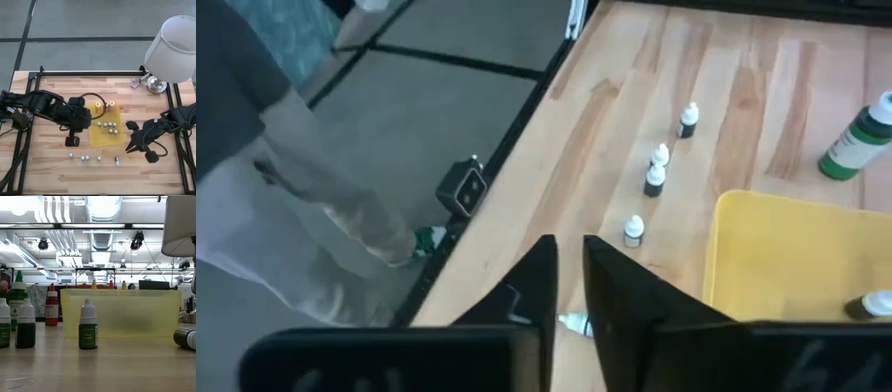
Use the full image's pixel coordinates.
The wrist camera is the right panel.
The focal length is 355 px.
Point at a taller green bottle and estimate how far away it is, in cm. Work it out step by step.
Location: (857, 139)
Endpoints: (849, 125), (880, 151)
Size in the image = √((880 − 849)² + (151 − 125)²) = 40 px
Actual size ≈ 3.5 cm
Distance = focal length × actual size ÷ size in the image = 355 × 3.5 ÷ 40 = 31.1 cm
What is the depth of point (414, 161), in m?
1.605
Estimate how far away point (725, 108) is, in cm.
43.6
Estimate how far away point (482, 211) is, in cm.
41.2
